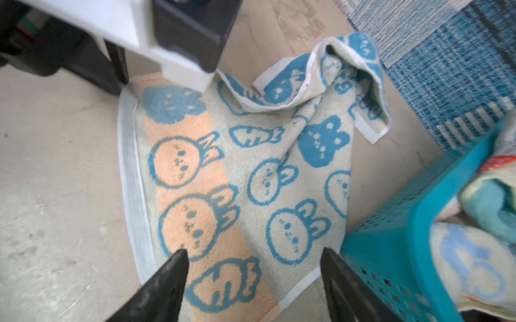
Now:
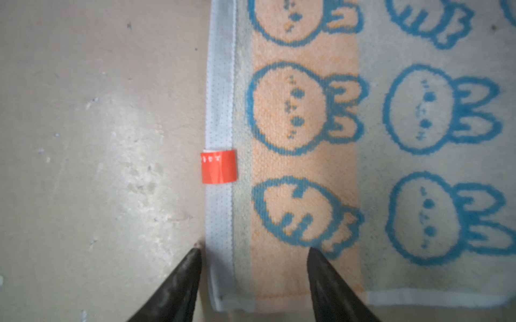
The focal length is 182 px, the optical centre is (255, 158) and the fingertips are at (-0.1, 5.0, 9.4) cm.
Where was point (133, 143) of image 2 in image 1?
[13, 220]
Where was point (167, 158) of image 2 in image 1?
[48, 223]
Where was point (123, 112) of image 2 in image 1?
[2, 198]
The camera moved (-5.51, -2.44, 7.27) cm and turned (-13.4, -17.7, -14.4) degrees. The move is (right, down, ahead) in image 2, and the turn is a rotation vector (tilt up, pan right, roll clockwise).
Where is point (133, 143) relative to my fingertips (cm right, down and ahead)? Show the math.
Match in image 1: (13, 220)
Lens distortion: small, but non-square pixels can throw off triangulation
Depth by eye ≈ 9.7 cm
Right of the camera = (x − centre x) × depth / focal length = (133 − 255) × 9.7 / 182 = -6.5 cm
Down from the camera = (y − centre y) × depth / focal length = (143 − 158) × 9.7 / 182 = -0.8 cm
From the fingertips = (right, down, depth) − fingertips = (-6.5, -0.8, 9.7) − (-0.1, 5.0, 9.4) = (-6.4, -5.8, 0.3) cm
Between the fingers? no
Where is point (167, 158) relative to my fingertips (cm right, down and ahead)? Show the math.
Match in image 1: (48, 223)
Lens distortion: small, but non-square pixels can throw off triangulation
Depth by eye ≈ 9.8 cm
Right of the camera = (x − centre x) × depth / focal length = (167 − 255) × 9.8 / 182 = -4.7 cm
Down from the camera = (y − centre y) × depth / focal length = (158 − 158) × 9.8 / 182 = 0.0 cm
From the fingertips = (right, down, depth) − fingertips = (-4.7, 0.0, 9.8) − (-0.1, 5.0, 9.4) = (-4.6, -5.0, 0.4) cm
Between the fingers? no
